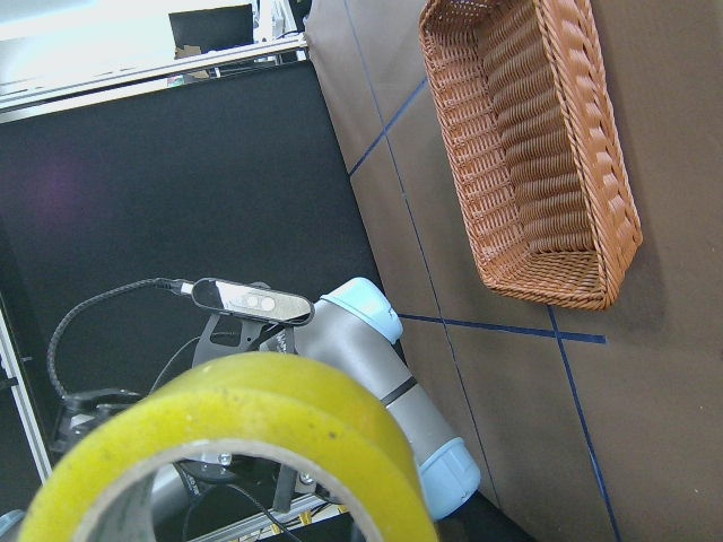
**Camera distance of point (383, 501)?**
Somewhere near 10.0 centimetres.

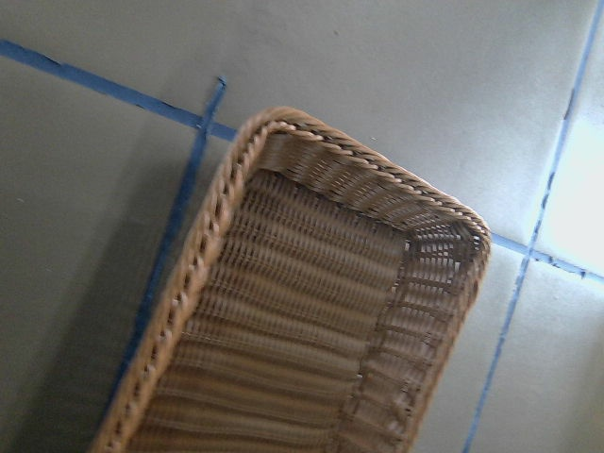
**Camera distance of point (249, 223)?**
Somewhere near 32.9 centimetres.

